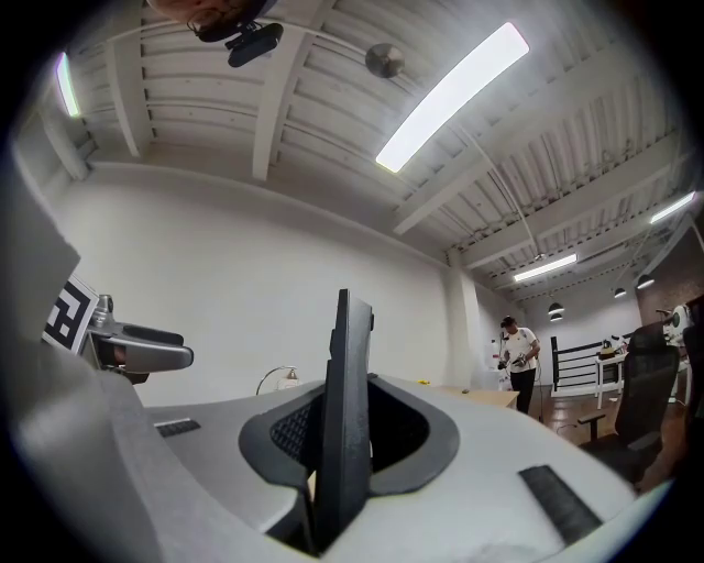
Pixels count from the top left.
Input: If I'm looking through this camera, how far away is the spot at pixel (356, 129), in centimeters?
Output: 116.2 cm
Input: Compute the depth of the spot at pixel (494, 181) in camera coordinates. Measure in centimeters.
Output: 140.3 cm
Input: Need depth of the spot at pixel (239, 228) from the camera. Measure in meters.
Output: 1.227 m
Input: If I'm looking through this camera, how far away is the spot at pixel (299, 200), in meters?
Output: 1.484 m
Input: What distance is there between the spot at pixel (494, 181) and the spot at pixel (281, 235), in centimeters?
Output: 240.6 cm
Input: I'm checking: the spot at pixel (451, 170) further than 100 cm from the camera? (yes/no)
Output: Yes
